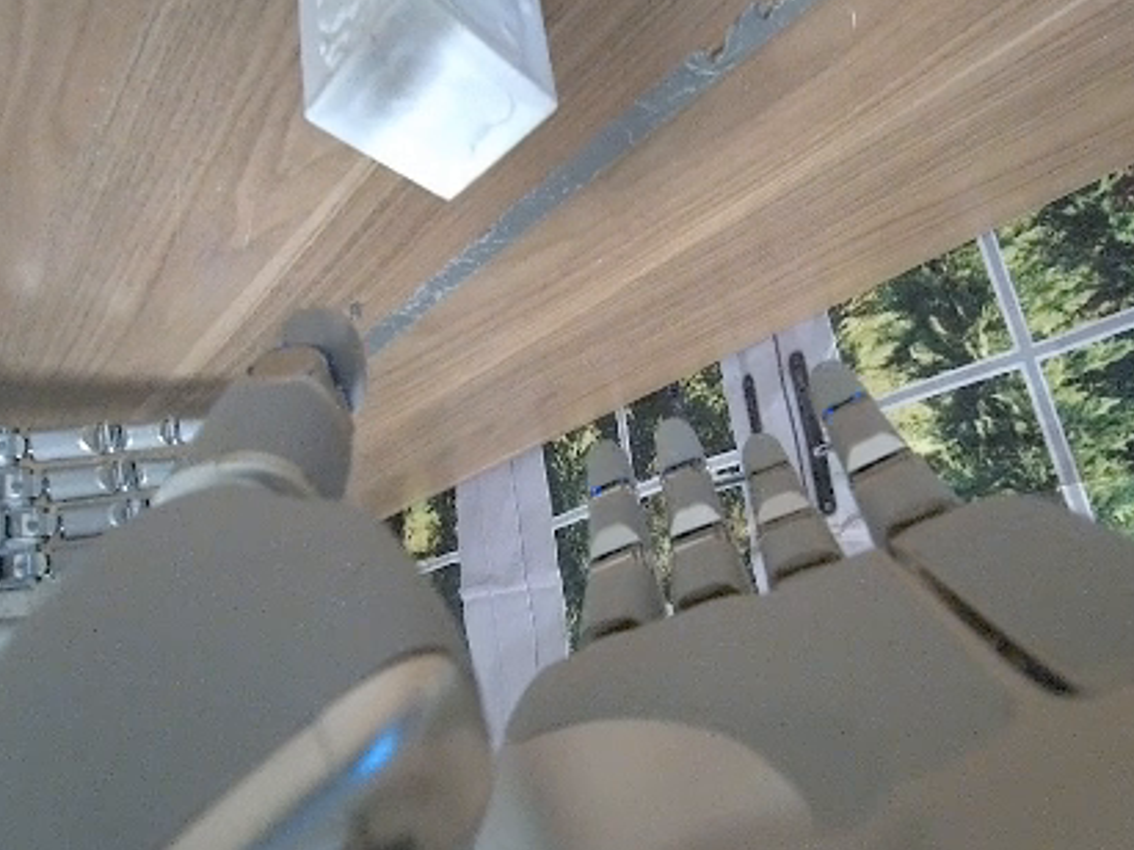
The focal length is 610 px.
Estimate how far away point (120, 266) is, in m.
0.30
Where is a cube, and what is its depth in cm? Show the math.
Pixel: (429, 81)
Edges: (302, 66), (550, 66)
Apparent span = 550 − 302 = 248 px
Physical span ≈ 7.3 cm
Distance = focal length × physical span ÷ apparent span = 610 × 7.3 ÷ 248 = 18.0 cm
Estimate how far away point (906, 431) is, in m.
0.44
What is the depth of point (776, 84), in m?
0.27
